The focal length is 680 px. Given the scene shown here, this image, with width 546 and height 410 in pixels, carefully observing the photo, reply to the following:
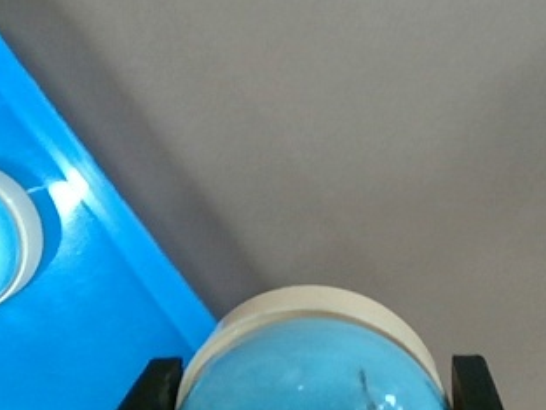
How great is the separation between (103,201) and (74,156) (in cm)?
2.1

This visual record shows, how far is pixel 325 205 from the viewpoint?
0.291 metres

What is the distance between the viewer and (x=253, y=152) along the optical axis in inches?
11.46

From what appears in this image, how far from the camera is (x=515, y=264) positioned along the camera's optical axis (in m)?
0.284

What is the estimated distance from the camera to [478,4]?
0.857 feet

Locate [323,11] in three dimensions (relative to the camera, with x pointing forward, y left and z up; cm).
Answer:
(27.2, -2.1, 8.0)

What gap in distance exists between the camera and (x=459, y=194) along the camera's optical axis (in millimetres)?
281

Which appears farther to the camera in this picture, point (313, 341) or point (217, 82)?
point (217, 82)

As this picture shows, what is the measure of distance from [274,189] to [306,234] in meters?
0.024

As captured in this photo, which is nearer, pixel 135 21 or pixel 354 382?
pixel 354 382

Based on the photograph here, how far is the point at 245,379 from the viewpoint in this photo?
13.1 cm

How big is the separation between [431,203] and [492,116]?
0.045 m

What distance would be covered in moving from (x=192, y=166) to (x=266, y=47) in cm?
6.0

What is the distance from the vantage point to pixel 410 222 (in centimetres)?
28.7

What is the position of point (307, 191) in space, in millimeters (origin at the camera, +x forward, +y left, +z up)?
(291, -15, 6)

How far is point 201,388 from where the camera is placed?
138mm

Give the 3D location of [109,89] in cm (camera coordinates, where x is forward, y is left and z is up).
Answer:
(29.5, 6.9, 5.0)

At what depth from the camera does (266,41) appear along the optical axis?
279 millimetres

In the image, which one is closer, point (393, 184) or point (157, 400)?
point (157, 400)

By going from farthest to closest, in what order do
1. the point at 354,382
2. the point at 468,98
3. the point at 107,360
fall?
the point at 107,360, the point at 468,98, the point at 354,382

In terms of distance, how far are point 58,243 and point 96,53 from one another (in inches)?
3.37

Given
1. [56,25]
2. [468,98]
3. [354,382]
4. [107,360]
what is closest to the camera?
[354,382]
